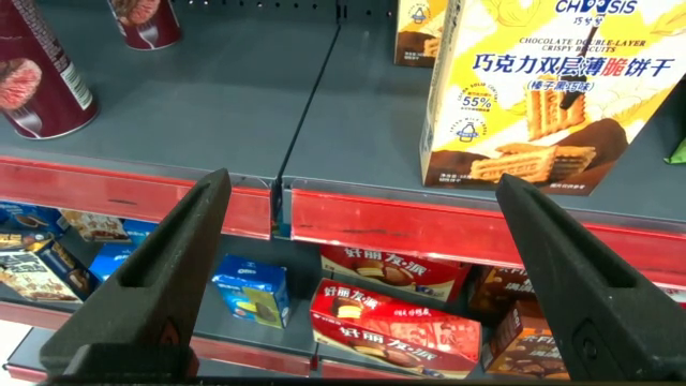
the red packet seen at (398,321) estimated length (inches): 10
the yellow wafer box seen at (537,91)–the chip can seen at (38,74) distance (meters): 0.35
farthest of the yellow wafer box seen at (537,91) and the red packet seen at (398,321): red packet
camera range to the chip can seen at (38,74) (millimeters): 268
